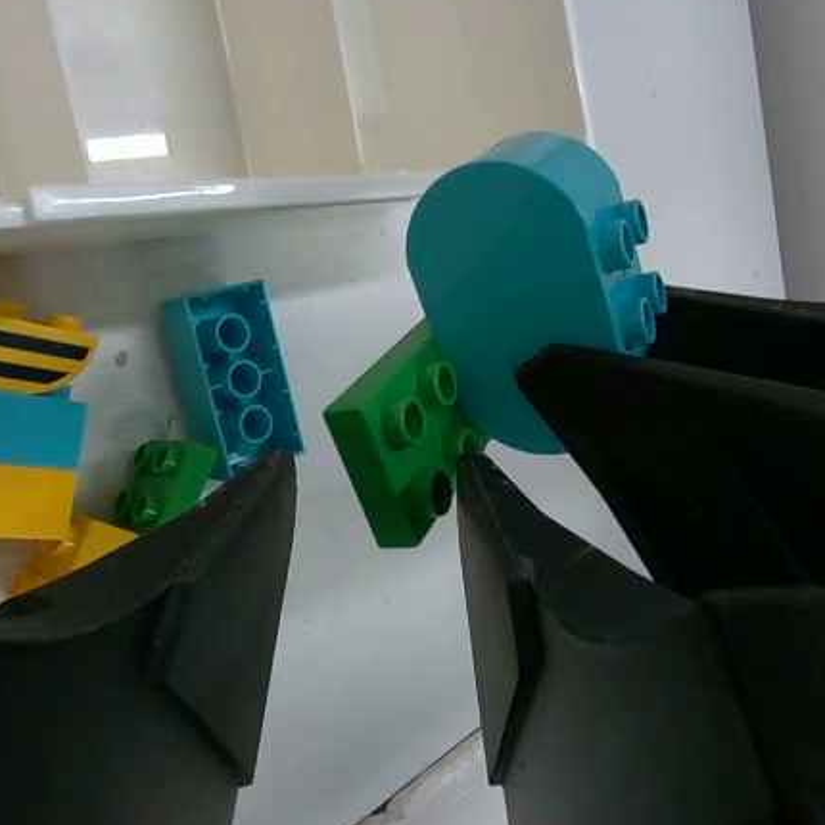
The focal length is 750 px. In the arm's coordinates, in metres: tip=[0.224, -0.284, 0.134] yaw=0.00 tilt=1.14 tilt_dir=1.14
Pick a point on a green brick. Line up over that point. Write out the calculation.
Green brick: pixel (400, 430)
Where the gripper would land: (385, 466)
Gap right in the image ≈ -0.004 m
Gap up in the image ≈ 0.007 m
Image right, in the arm's axes = (cos(yaw), sin(yaw)) = (cos(0.00), sin(0.00)) = (1.000, 0.000)
Image up, in the arm's axes = (-sin(yaw), cos(yaw)) = (0.000, 1.000)
Move = gap right * image right + gap up * image up = -0.004 * (1.000, 0.000) + 0.007 * (0.000, 1.000) = (-0.004, 0.007) m
New position = tip + move = (0.224, -0.284) + (-0.004, 0.007) = (0.220, -0.277) m
Distance to move = sqrt((-0.004)^2 + 0.007^2) = 0.008 m
Lined up before the move (within 0.02 m)? 0.008 < 0.02, so yes
